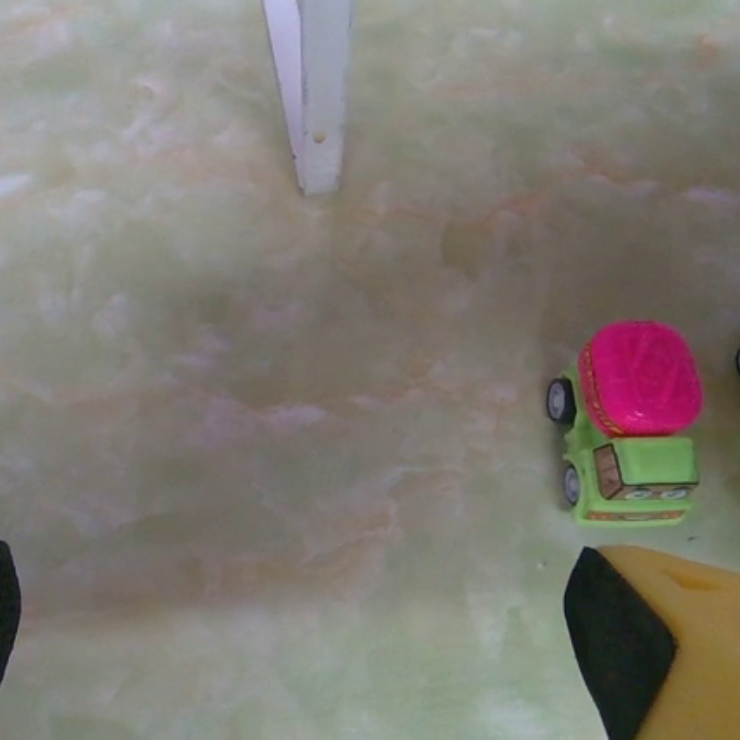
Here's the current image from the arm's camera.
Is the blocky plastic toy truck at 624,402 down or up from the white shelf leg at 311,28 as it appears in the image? down
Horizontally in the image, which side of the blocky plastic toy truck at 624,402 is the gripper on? left
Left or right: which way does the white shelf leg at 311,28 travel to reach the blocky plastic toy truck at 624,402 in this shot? right
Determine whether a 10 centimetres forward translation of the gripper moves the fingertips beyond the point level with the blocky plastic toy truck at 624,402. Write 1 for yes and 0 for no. 1
